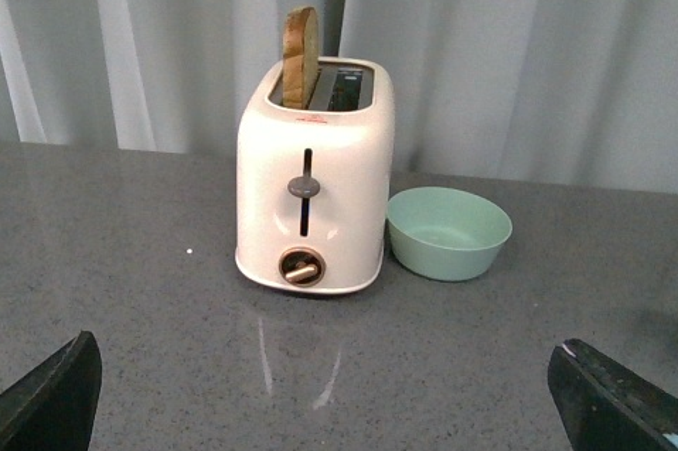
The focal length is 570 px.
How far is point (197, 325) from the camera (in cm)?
47.6
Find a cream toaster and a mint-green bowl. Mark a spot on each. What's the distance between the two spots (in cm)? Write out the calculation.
Cream toaster: pixel (313, 166), depth ≈ 42.8 cm
Mint-green bowl: pixel (447, 232), depth ≈ 59.8 cm
Gap across the image ≈ 16.3 cm
Depth gap = 59.8 - 42.8 = 17.0 cm
Distance = sqrt(gap across the image^2 + depth gap^2) = sqrt(16.3^2 + 17.0^2) = 23.6 cm
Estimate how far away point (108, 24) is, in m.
0.69
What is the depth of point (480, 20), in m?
0.63
